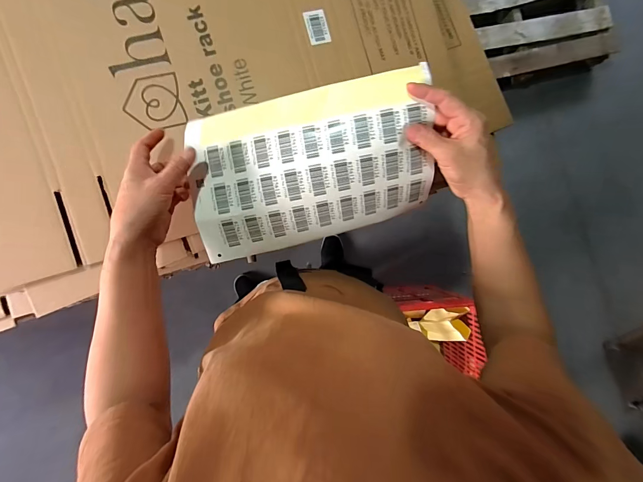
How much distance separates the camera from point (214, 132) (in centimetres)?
40.1

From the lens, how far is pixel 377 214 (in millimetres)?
427

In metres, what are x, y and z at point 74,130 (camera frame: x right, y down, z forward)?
(-0.318, -0.143, 0.420)

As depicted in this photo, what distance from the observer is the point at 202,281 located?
3.896 ft

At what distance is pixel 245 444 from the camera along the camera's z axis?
21.1 cm

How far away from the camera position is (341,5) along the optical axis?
0.47 metres

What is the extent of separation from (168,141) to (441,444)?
0.45 m

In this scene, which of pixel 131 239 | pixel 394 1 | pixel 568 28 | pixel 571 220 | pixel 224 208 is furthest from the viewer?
pixel 571 220

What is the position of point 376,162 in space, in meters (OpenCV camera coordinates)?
(0.065, -0.092, 0.381)

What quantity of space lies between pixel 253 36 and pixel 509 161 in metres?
1.49

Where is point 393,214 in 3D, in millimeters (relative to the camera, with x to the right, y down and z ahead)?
(97, -35, 433)

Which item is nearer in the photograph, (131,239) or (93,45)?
(131,239)

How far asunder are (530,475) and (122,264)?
37.6cm

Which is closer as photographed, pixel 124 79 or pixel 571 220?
pixel 124 79

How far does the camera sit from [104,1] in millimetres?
418

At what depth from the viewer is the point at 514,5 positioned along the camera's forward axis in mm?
1250

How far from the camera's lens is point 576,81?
4.097 feet

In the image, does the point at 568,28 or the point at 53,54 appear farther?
the point at 568,28

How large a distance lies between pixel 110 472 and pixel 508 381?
319 mm

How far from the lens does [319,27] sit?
462 mm

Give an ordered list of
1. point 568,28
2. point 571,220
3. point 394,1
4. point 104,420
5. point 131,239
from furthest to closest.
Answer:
point 571,220
point 568,28
point 394,1
point 131,239
point 104,420

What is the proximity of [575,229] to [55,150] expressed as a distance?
1.80 metres
